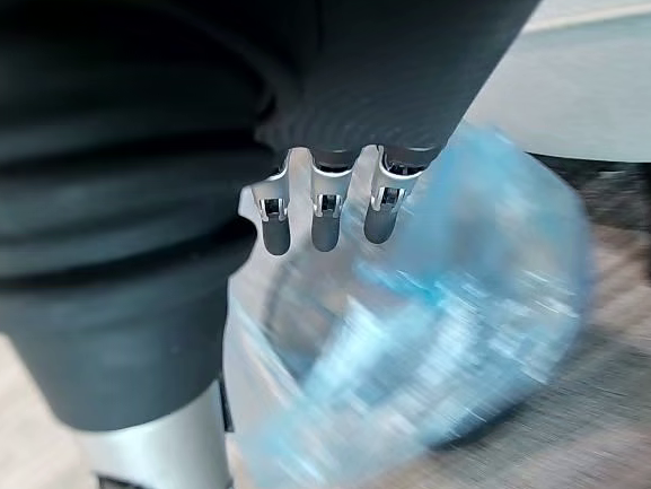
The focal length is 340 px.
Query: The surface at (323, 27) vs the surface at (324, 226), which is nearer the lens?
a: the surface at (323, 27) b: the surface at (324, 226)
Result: a
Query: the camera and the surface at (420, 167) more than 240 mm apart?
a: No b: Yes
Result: a
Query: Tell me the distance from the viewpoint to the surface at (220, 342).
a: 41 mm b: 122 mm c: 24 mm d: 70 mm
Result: d
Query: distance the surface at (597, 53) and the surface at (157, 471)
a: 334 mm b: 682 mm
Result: a
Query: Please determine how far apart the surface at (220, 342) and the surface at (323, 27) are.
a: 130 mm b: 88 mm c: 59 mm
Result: c
